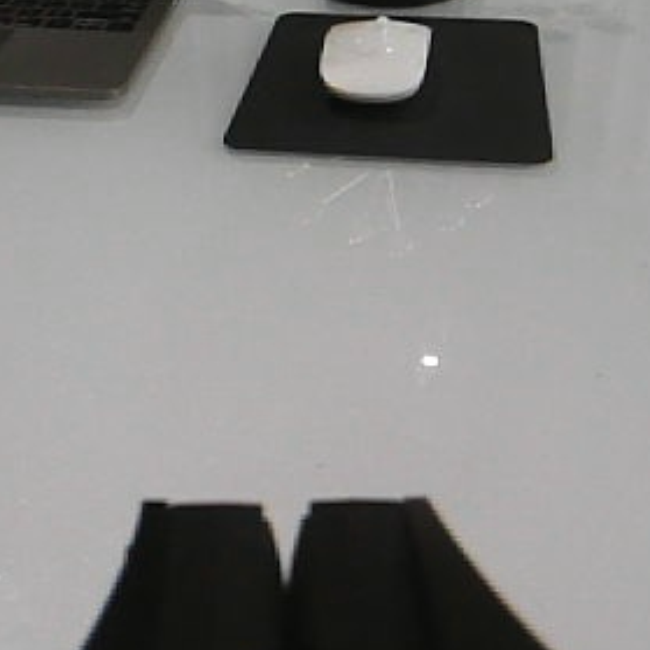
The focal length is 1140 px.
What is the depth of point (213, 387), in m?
0.408
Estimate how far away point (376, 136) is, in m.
0.584
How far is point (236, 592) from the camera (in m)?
0.098
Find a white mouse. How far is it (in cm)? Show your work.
Position in the image: (376, 54)
Endpoints: (320, 59), (425, 59)
Size in pixels = 425 - 320 = 105 px
Real size: about 5.6 cm
Depth = focal length * real size / size in pixels = 1140 * 5.6 / 105 = 60.8 cm
